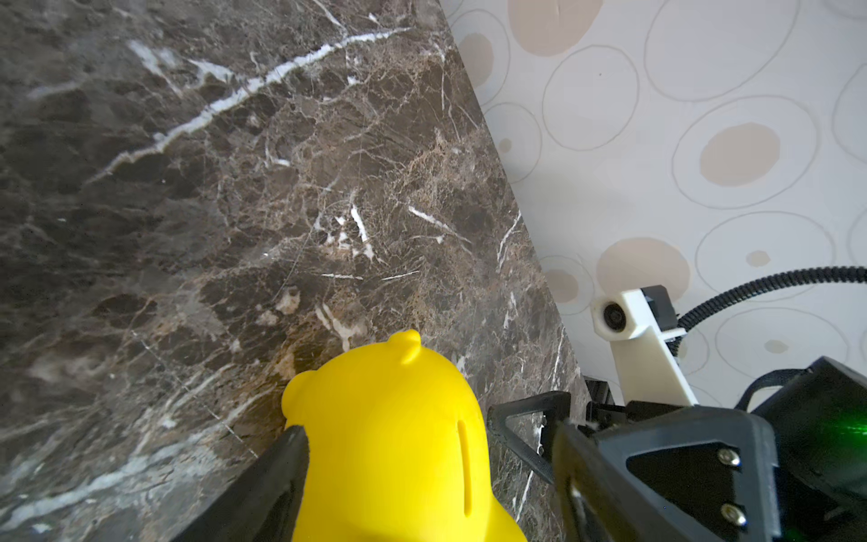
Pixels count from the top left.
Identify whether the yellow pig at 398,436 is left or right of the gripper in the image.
left

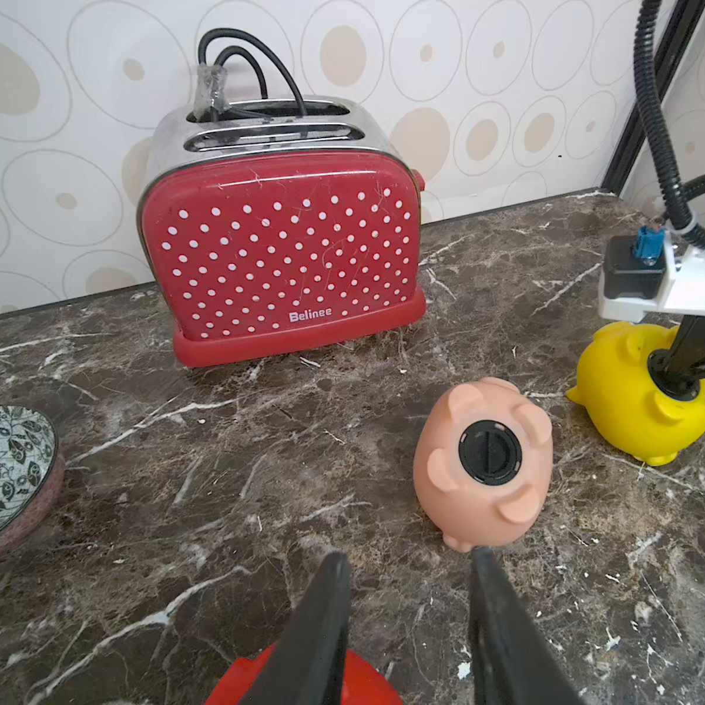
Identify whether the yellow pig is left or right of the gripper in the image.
right

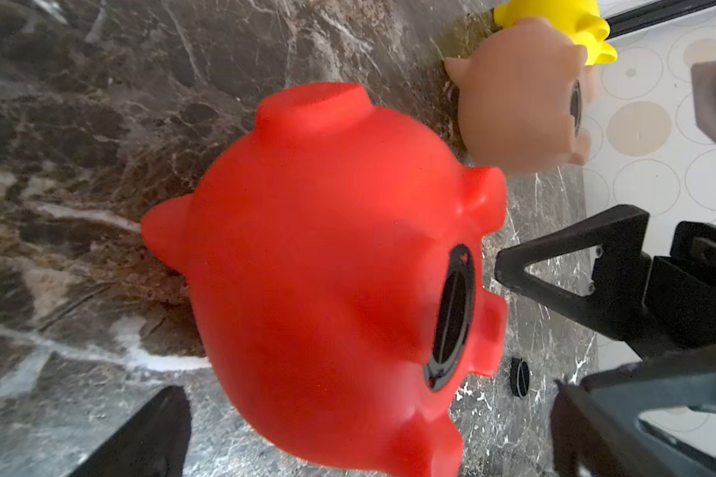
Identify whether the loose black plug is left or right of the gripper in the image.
right

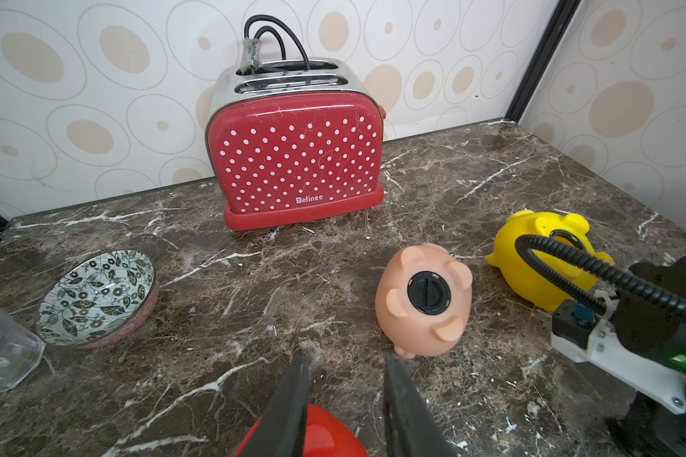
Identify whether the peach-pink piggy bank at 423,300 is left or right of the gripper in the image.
right

